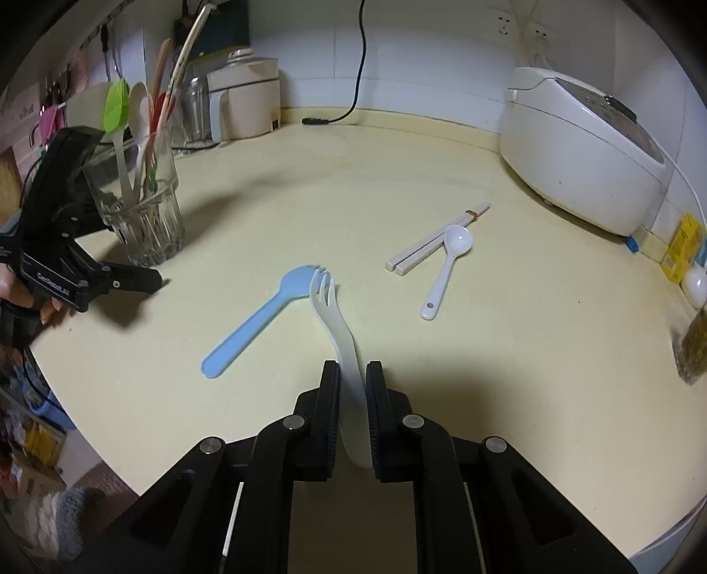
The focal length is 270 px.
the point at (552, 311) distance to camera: 6.5 in.
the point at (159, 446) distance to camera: 3.9 in.
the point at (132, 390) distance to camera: 4.6 in.
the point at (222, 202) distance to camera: 10.7 in.
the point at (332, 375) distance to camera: 4.2 in.
